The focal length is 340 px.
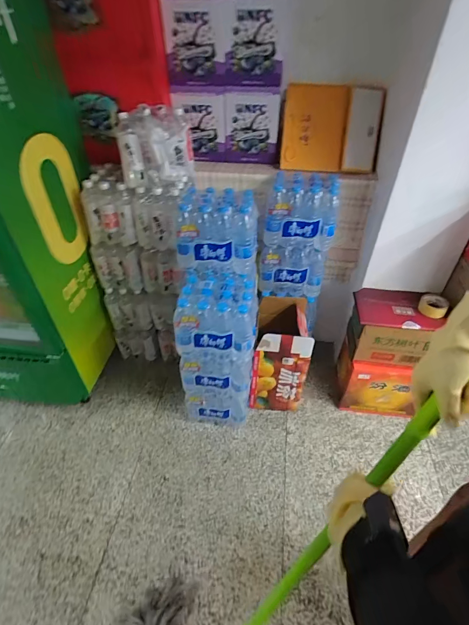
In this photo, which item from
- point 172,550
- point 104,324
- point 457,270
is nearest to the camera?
point 172,550

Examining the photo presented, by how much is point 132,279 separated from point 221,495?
3.025ft

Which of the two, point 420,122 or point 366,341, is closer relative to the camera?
point 420,122

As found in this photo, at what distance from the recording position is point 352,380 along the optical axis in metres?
1.380

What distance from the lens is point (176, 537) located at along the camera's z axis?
1.154 m

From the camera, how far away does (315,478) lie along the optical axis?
1.306 meters

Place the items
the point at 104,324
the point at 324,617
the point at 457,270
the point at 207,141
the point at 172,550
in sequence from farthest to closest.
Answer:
the point at 104,324 → the point at 207,141 → the point at 457,270 → the point at 172,550 → the point at 324,617

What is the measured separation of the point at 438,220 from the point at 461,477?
0.987 metres

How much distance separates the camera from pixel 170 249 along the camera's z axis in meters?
1.304

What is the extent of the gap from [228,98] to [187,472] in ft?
4.865

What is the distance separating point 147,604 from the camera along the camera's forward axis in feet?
3.333

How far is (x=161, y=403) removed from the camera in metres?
1.573

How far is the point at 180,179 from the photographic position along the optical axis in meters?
1.238

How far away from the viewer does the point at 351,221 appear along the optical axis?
54.91 inches

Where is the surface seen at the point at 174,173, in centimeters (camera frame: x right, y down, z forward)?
(-20.9, -48.7, 118.9)

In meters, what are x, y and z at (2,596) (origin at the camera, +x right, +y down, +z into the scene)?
(-0.713, 0.874, 1.043)

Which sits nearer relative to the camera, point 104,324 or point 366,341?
point 366,341

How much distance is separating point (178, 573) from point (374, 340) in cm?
102.4

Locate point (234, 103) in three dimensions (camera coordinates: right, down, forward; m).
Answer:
(-0.001, -0.830, 1.343)

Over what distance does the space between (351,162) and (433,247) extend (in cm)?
45.9

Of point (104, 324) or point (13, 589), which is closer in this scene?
point (13, 589)

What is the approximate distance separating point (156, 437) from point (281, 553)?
2.091 ft

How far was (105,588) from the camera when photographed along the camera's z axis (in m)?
1.049
